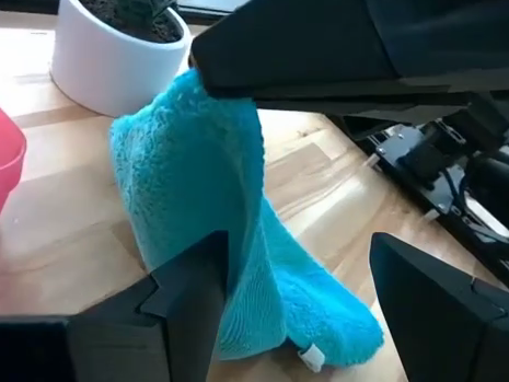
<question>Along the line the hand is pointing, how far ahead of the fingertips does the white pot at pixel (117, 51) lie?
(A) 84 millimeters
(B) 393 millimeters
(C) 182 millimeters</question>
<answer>(C)</answer>
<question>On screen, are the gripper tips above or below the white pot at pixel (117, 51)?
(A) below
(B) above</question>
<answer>(A)</answer>
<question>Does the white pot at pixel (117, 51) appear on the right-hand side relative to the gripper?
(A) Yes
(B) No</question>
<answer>(B)</answer>
